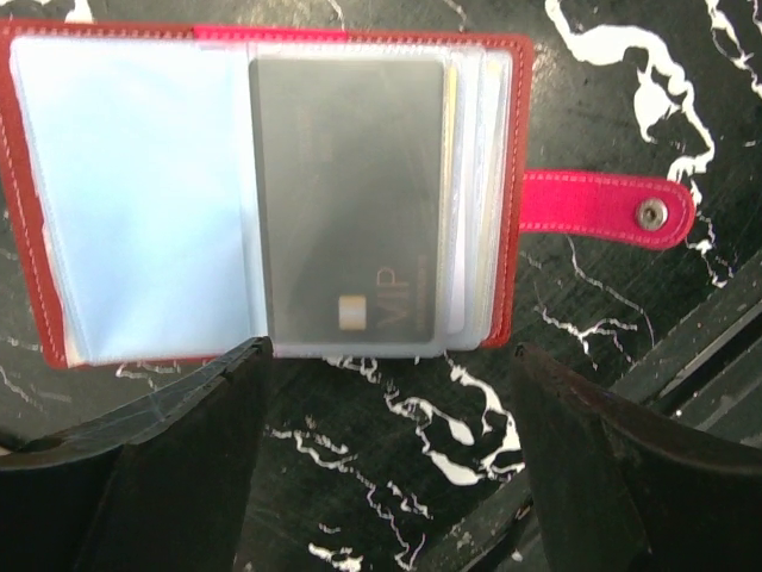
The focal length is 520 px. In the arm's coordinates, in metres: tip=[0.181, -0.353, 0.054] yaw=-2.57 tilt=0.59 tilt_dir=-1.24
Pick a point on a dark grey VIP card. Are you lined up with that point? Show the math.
Dark grey VIP card: at (348, 113)
Going straight down, the gripper lands at: (380, 329)
Offset right in the picture ~ -0.009 m
Offset up in the picture ~ 0.066 m
Picture right, in the arm's axes = (cos(yaw), sin(yaw)) = (cos(-2.57), sin(-2.57)) = (-0.841, -0.541)
Picture up, in the arm's axes = (-sin(yaw), cos(yaw)) = (0.541, -0.841)
Move = offset right * picture right + offset up * picture up = -0.009 * (-0.841, -0.541) + 0.066 * (0.541, -0.841) = (0.043, -0.051) m
Goal = tip + move = (0.181, -0.353) + (0.043, -0.051) = (0.224, -0.404) m
Length of the move = sqrt(0.043**2 + (-0.051)**2) = 0.067 m
Lined up (within 0.02 m)? 0.067 >= 0.02, so no
